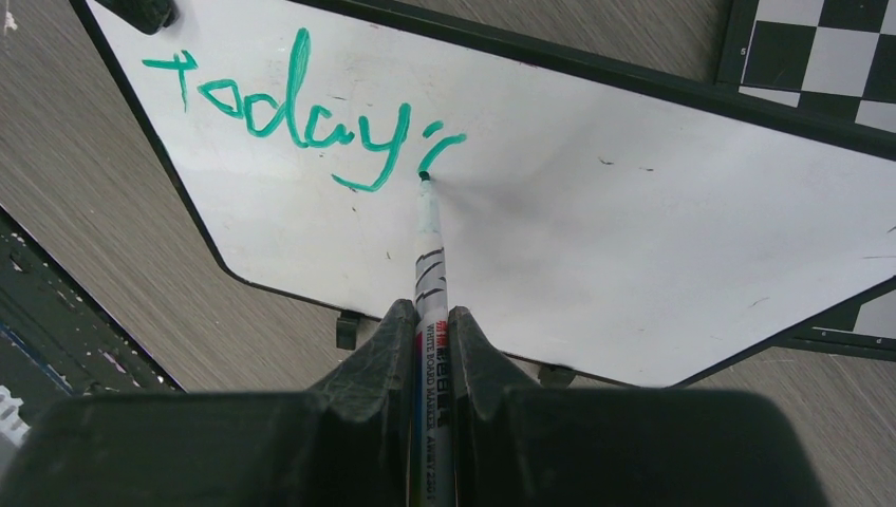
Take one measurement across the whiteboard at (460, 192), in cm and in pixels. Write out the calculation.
Actual size ≈ 28.0 cm
Edges: (143, 109), (851, 296)
Size in pixels = √((851 - 143)² + (296 - 109)²) = 732 px
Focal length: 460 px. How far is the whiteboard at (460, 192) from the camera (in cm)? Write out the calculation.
Depth = focal length × actual size / size in pixels = 460 × 28.0 / 732 = 17.6 cm
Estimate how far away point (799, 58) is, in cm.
26.8
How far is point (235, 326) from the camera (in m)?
0.329
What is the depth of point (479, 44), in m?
0.123
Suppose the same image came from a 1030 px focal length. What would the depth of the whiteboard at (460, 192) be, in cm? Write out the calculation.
Depth = focal length × actual size / size in pixels = 1030 × 28.0 / 732 = 39.4 cm
